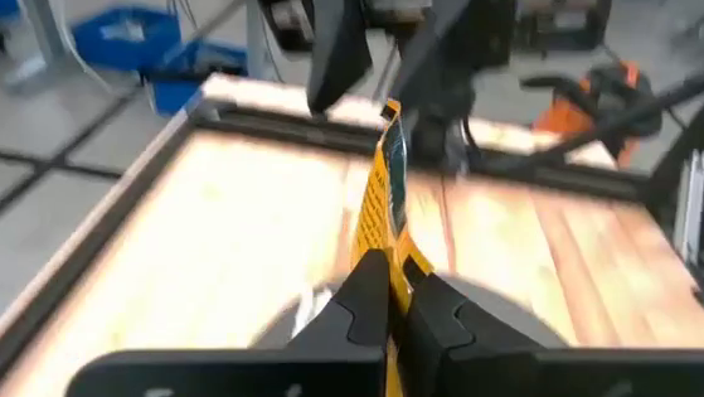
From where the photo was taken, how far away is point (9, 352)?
0.33 metres

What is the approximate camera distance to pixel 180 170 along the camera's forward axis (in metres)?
0.56

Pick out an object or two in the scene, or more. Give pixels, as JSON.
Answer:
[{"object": "orange tea sachet", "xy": [384, 197]}]

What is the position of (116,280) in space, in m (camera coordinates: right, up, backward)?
(-0.241, -0.084, -0.412)

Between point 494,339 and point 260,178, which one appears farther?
point 260,178

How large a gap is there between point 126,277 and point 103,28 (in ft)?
8.99

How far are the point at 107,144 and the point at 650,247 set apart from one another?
82.13 inches

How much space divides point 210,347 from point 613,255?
0.52 meters

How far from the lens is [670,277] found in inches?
20.87

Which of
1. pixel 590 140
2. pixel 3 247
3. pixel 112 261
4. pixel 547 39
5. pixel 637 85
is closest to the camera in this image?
pixel 547 39

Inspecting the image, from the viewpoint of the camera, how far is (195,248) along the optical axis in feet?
1.50

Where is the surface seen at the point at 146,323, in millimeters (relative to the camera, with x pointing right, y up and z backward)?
(-195, -118, -383)

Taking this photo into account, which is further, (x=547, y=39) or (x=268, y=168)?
(x=268, y=168)

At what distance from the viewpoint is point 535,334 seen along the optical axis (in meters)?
0.43

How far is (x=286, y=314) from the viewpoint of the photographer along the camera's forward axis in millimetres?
410

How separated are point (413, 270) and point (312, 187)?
48.4 centimetres

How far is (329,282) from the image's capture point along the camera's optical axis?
44.1cm

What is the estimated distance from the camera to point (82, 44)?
7.723ft
